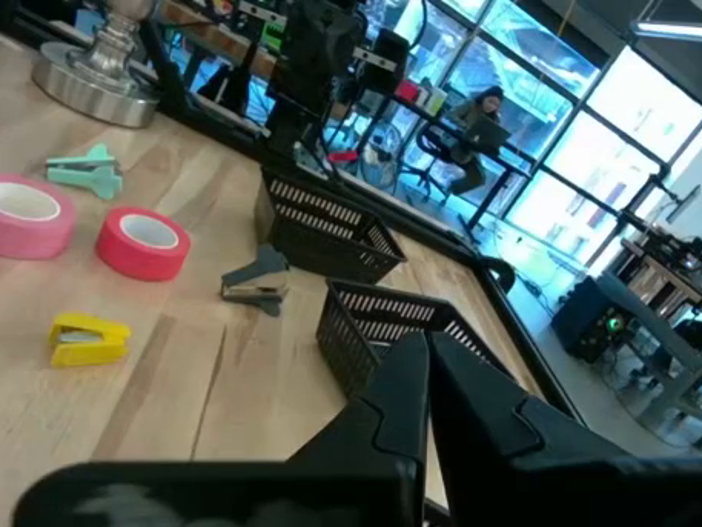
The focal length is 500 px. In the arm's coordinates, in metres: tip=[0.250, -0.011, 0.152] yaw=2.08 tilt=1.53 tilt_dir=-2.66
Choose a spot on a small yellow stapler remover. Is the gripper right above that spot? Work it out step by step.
Small yellow stapler remover: pixel (88, 338)
Going straight down, the gripper lands: below the picture
Offset right in the picture ≈ -0.116 m
Offset up in the picture ≈ 0.141 m
Picture right, in the arm's axes = (cos(yaw), sin(yaw)) = (cos(2.08), sin(2.08)) = (-0.487, 0.873)
Picture up, in the arm's axes = (-sin(yaw), cos(yaw)) = (-0.873, -0.487)
Move = offset right · picture right + offset up · picture up = -0.116 · (-0.487, 0.873) + 0.141 · (-0.873, -0.487) = (-0.067, -0.170) m
Target = tip + move = (0.250, -0.011) + (-0.067, -0.170) = (0.183, -0.181) m
Length of the move = √((-0.067)² + (-0.170)²) = 0.183 m
Lined up (within 0.02 m)? 0.183 ≥ 0.02, so no
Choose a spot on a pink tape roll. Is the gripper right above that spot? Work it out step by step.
Pink tape roll: pixel (16, 214)
Going straight down, the gripper lands: below the picture
Offset right in the picture ≈ -0.200 m
Offset up in the picture ≈ 0.203 m
Picture right, in the arm's axes = (cos(yaw), sin(yaw)) = (cos(2.08), sin(2.08)) = (-0.487, 0.873)
Picture up, in the arm's axes = (-sin(yaw), cos(yaw)) = (-0.873, -0.487)
Move = offset right · picture right + offset up · picture up = -0.200 · (-0.487, 0.873) + 0.203 · (-0.873, -0.487) = (-0.080, -0.273) m
Target = tip + move = (0.250, -0.011) + (-0.080, -0.273) = (0.170, -0.284) m
Length of the move = √((-0.080)² + (-0.273)²) = 0.284 m
Lined up (within 0.02 m)? 0.284 ≥ 0.02, so no
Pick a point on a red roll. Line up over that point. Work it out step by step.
Red roll: pixel (142, 243)
Going straight down, the gripper lands: below the picture
Offset right in the picture ≈ -0.135 m
Offset up in the picture ≈ 0.239 m
Picture right, in the arm's axes = (cos(yaw), sin(yaw)) = (cos(2.08), sin(2.08)) = (-0.487, 0.873)
Picture up, in the arm's axes = (-sin(yaw), cos(yaw)) = (-0.873, -0.487)
Move = offset right · picture right + offset up · picture up = -0.135 · (-0.487, 0.873) + 0.239 · (-0.873, -0.487) = (-0.143, -0.234) m
Target = tip + move = (0.250, -0.011) + (-0.143, -0.234) = (0.107, -0.245) m
Length of the move = √((-0.143)² + (-0.234)²) = 0.274 m
Lined up before moving (within 0.02 m)? 0.274 ≥ 0.02, so no
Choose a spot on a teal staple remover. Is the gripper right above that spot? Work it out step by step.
Teal staple remover: pixel (88, 171)
Going straight down, the gripper lands: below the picture
Offset right in the picture ≈ -0.219 m
Offset up in the picture ≈ 0.319 m
Picture right, in the arm's axes = (cos(yaw), sin(yaw)) = (cos(2.08), sin(2.08)) = (-0.487, 0.873)
Picture up, in the arm's axes = (-sin(yaw), cos(yaw)) = (-0.873, -0.487)
Move = offset right · picture right + offset up · picture up = -0.219 · (-0.487, 0.873) + 0.319 · (-0.873, -0.487) = (-0.172, -0.347) m
Target = tip + move = (0.250, -0.011) + (-0.172, -0.347) = (0.078, -0.358) m
Length of the move = √((-0.172)² + (-0.347)²) = 0.387 m
Lined up (within 0.02 m)? 0.387 ≥ 0.02, so no
